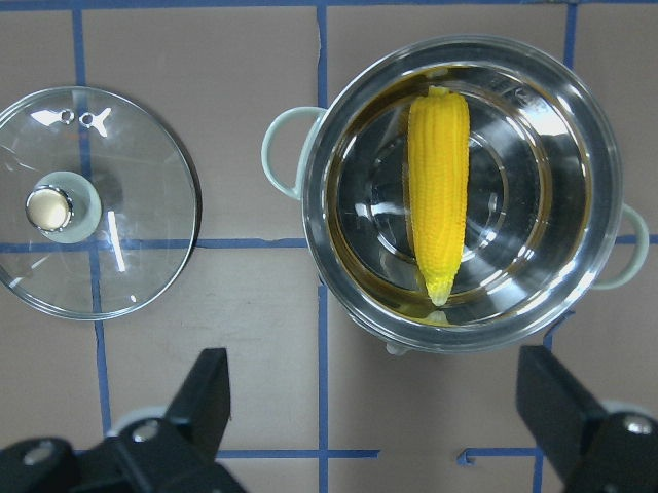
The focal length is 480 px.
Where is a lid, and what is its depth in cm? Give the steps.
Position in the image: (99, 199)
Edge pixels: (99, 89), (99, 318)
Apparent size = 318 - 89 = 229 px
Real size ≈ 23.8 cm
Depth = focal length * real size / apparent size = 480 * 23.8 / 229 = 49.9 cm
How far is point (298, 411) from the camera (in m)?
0.530
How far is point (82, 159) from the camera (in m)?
0.491
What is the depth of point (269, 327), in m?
0.517
